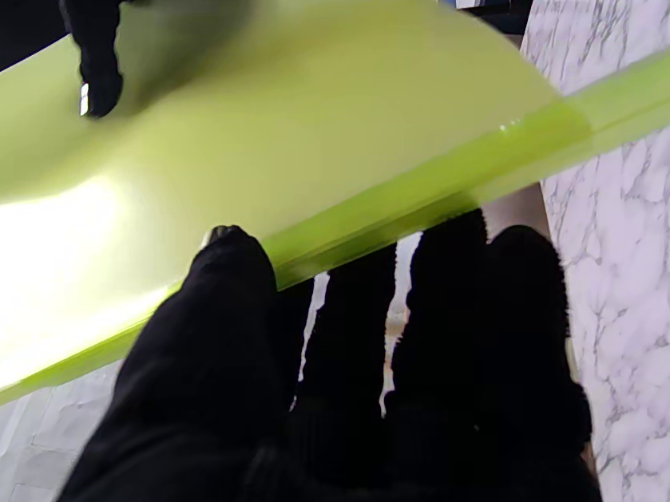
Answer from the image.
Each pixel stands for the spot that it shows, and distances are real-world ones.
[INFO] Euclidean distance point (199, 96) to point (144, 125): 34 millimetres
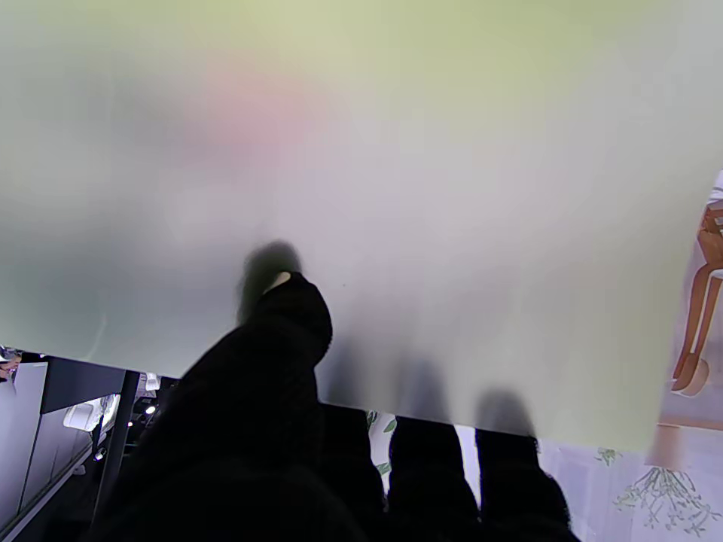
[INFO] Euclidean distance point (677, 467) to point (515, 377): 493 millimetres
